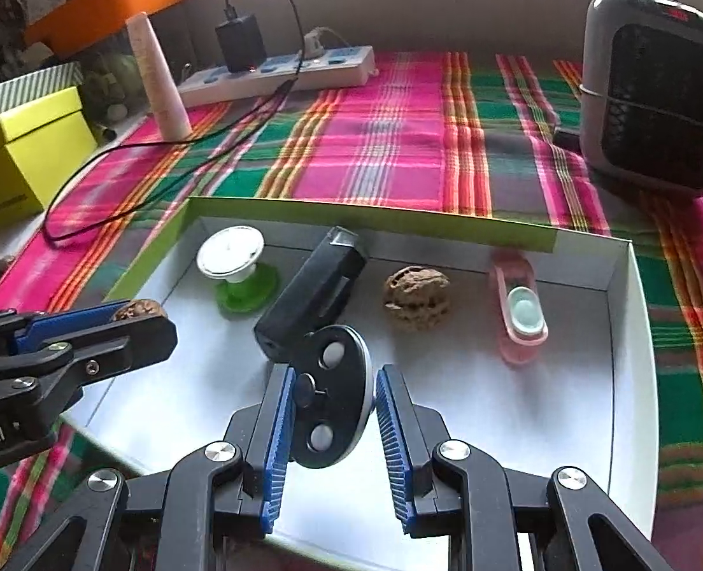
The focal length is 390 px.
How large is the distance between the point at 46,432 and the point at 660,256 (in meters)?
0.29

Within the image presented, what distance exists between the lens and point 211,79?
0.42 metres

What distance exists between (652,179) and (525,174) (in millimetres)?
95

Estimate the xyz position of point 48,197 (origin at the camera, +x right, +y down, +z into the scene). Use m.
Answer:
(-0.349, -0.102, 0.345)

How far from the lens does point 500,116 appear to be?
29.9 cm

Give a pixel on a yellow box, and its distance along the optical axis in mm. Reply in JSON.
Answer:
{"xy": [10, 163], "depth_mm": 289}

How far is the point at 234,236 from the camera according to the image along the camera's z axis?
0.617 feet

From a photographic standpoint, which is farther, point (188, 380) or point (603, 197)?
point (603, 197)

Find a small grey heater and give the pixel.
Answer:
(661, 96)

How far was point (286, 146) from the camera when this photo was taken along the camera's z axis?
11.99 inches

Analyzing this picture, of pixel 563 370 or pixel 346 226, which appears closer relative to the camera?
pixel 563 370

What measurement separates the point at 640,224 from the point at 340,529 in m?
0.24

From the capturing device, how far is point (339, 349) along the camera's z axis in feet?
0.40

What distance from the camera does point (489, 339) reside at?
165 millimetres

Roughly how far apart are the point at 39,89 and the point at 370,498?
0.53 metres

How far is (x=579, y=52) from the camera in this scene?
0.41 meters

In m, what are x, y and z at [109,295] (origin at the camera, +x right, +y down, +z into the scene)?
(-0.122, 0.006, 0.171)

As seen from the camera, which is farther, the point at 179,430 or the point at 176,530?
the point at 179,430

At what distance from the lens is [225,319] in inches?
7.69
